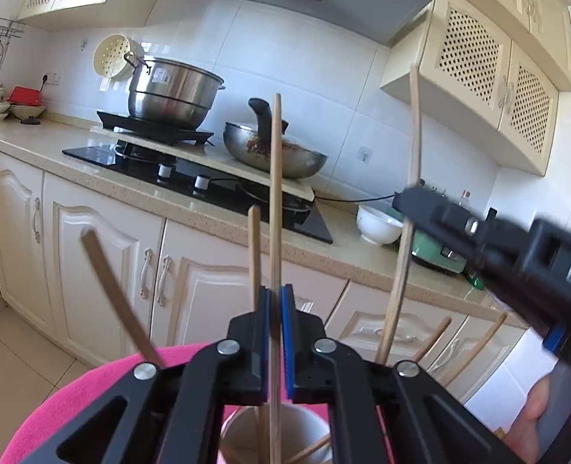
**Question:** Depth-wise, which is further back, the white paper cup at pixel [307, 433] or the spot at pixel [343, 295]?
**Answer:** The spot at pixel [343, 295]

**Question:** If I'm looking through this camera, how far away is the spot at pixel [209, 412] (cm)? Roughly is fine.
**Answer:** 5cm

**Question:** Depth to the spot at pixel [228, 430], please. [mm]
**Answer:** 129mm

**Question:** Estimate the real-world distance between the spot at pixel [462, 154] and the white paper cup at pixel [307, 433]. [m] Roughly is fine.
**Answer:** 1.26m

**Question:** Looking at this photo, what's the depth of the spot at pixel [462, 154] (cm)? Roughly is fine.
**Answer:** 100cm

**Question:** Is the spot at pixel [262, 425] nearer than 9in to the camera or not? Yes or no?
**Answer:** Yes

